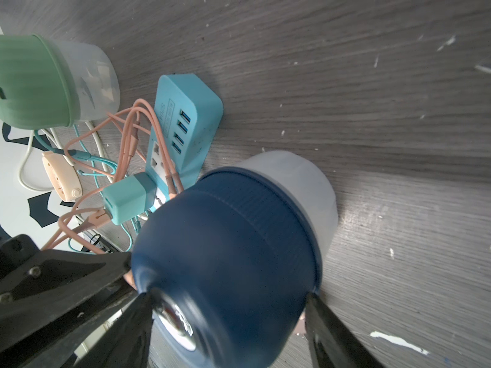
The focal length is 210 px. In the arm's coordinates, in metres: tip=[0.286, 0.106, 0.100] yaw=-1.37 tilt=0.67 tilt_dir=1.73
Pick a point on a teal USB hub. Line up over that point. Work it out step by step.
Teal USB hub: pixel (190, 109)
Going straight down, the gripper lands at: (239, 303)
Gap right in the image ≈ -0.093 m
Gap up in the image ≈ 0.069 m
Image right, in the arm's axes = (cos(yaw), sin(yaw)) = (cos(-1.37), sin(-1.37)) = (0.199, -0.980)
Image up, in the arm's axes = (-sin(yaw), cos(yaw)) = (0.980, 0.199)
Move = gap right × image right + gap up × image up = -0.093 × (0.199, -0.980) + 0.069 × (0.980, 0.199) = (0.049, 0.105) m
Target = tip + move = (0.286, 0.106) + (0.049, 0.105) = (0.335, 0.211) m
Length of the move = √(0.049² + 0.105²) = 0.116 m
Lined up before the move (within 0.02 m)? 0.116 ≥ 0.02, so no
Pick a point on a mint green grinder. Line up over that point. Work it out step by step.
Mint green grinder: pixel (24, 82)
Going straight down, the gripper lands at: (239, 303)
Gap right in the image ≈ -0.250 m
Gap up in the image ≈ 0.085 m
Image right, in the arm's axes = (cos(yaw), sin(yaw)) = (cos(-1.37), sin(-1.37)) = (0.199, -0.980)
Image up, in the arm's axes = (-sin(yaw), cos(yaw)) = (0.980, 0.199)
Move = gap right × image right + gap up × image up = -0.250 × (0.199, -0.980) + 0.085 × (0.980, 0.199) = (0.034, 0.262) m
Target = tip + move = (0.286, 0.106) + (0.034, 0.262) = (0.320, 0.368) m
Length of the move = √(0.034² + 0.262²) = 0.264 m
Lined up before the move (within 0.02 m)? 0.264 ≥ 0.02, so no
